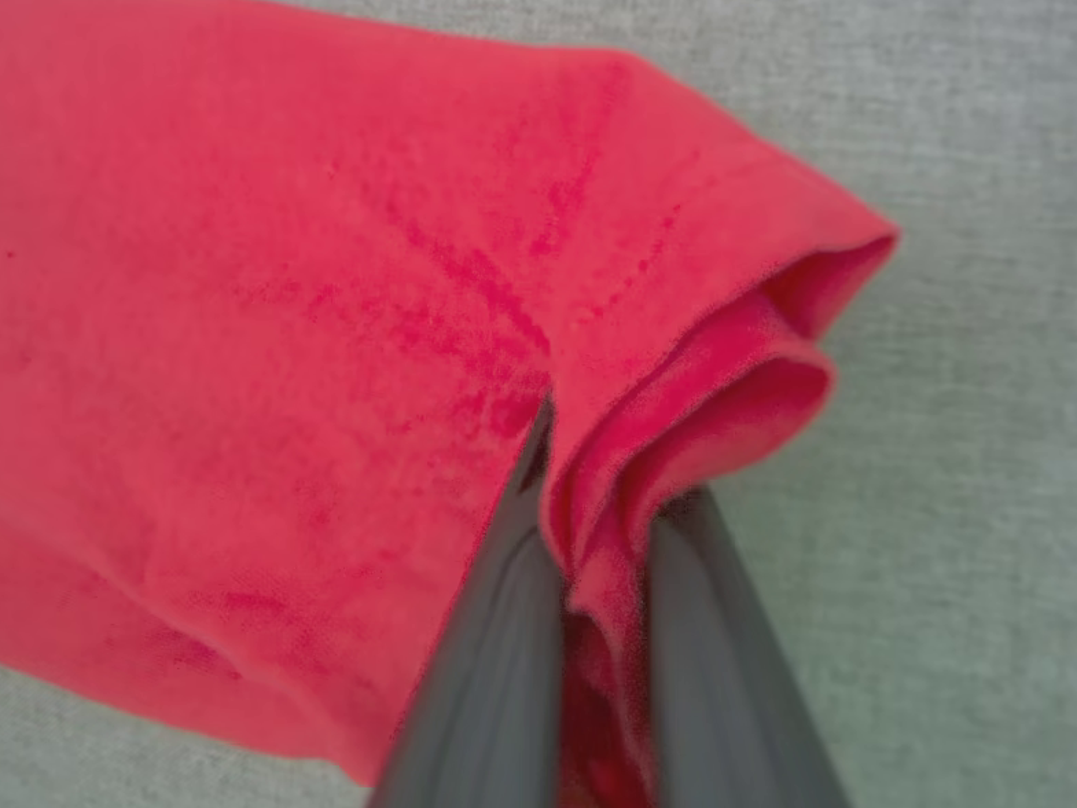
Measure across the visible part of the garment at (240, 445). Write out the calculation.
Physical size ≈ 13.8 cm
Edge pixels: (185, 728), (325, 14)
Size in pixels = sqrt((325 - 185)^2 + (728 - 14)^2) = 728 px
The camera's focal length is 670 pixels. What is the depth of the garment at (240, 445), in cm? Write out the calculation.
Distance from the camera = focal length * physical size / size in pixels = 670 * 13.8 / 728 = 12.7 cm
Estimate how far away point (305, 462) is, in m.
0.122
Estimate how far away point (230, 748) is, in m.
0.126
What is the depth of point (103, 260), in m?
0.131
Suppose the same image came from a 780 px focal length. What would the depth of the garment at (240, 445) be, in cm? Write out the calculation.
Distance from the camera = focal length * physical size / size in pixels = 780 * 13.8 / 728 = 14.8 cm
